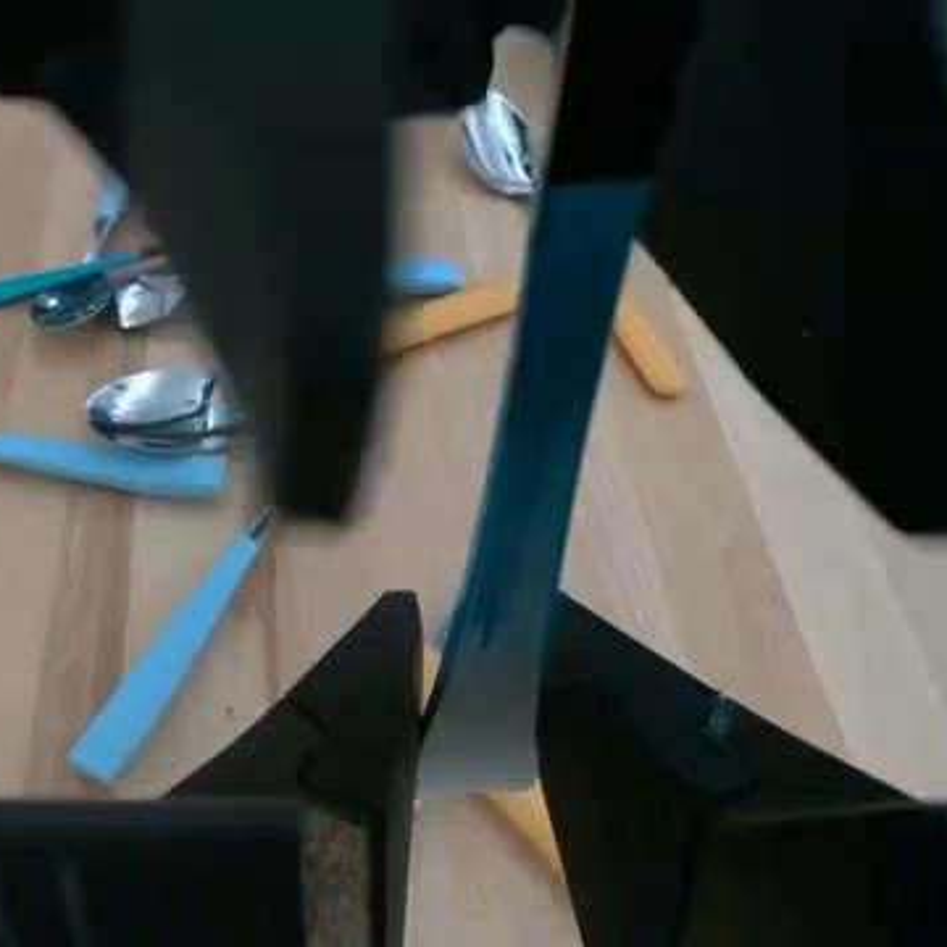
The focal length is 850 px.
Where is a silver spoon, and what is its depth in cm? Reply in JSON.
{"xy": [495, 127], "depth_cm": 41.2}
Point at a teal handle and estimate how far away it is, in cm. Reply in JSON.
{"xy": [185, 477], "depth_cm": 28.9}
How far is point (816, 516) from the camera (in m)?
0.334
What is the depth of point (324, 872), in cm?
3.9
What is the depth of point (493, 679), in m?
0.087
